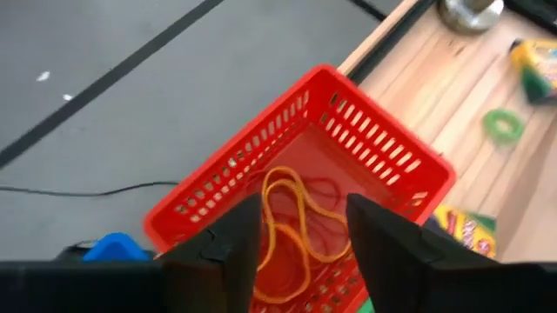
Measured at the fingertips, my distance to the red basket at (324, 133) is 12.9 cm.
